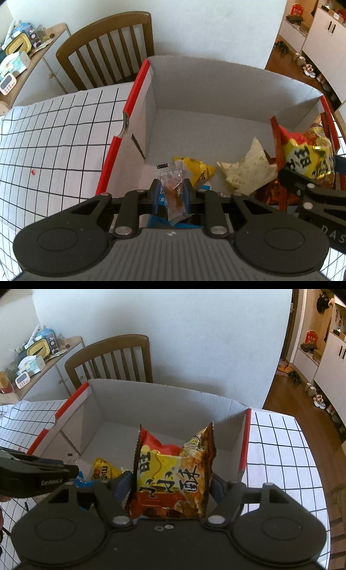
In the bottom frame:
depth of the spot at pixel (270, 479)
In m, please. 0.230 metres, roughly.
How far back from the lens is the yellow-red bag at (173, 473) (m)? Roughly 0.119 metres.
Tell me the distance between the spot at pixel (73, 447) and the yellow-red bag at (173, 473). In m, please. Roughly 0.229 metres in a straight line.
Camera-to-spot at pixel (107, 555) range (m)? I'd say 0.037 metres.
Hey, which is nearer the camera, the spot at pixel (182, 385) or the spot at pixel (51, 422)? The spot at pixel (51, 422) is closer to the camera.
